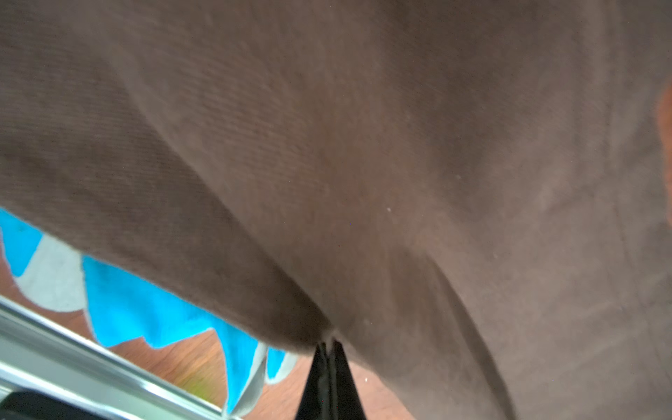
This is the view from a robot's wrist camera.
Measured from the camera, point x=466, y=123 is 87 millimeters away.
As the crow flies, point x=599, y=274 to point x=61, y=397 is 303 millimeters.
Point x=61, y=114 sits 67 millimeters from the camera.
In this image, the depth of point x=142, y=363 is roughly 132 millimeters.
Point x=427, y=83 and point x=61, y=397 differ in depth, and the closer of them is point x=427, y=83.
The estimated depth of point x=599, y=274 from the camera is 126 millimeters.
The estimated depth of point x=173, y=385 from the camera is 141 millimeters.
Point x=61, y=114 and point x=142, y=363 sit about 127 millimeters from each other.
